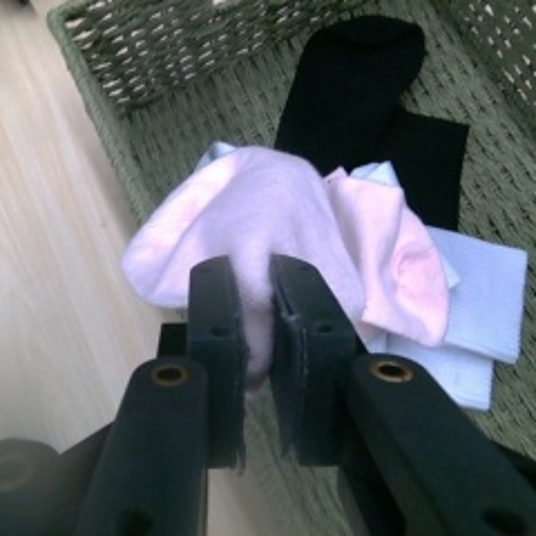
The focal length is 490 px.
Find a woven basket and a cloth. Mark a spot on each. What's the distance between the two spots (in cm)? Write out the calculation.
Woven basket: pixel (182, 63), depth ~ 32.2 cm
Cloth: pixel (347, 128), depth ~ 31.2 cm
Gap in the image plane ~ 11.6 cm
Depth gap = 32.2 - 31.2 = 1.0 cm
Straight-line distance = sqrt(gap in the image plane**2 + depth gap**2) = sqrt(11.6**2 + 1.0**2) = 11.6 cm
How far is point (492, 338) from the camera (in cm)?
27.5
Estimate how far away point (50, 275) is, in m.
0.34
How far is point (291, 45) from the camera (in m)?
0.35
